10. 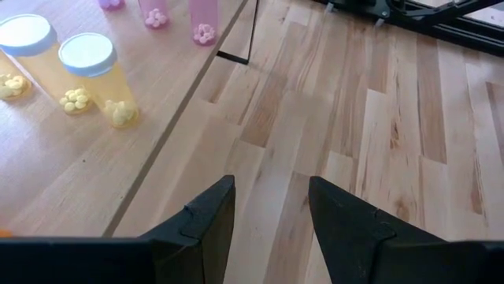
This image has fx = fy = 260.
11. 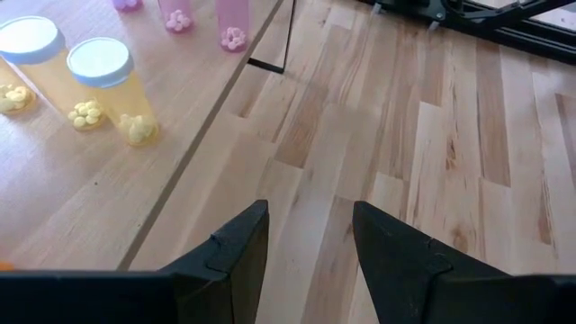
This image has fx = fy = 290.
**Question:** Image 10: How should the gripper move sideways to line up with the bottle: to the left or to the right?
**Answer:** left

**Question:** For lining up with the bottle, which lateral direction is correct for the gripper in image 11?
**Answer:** left

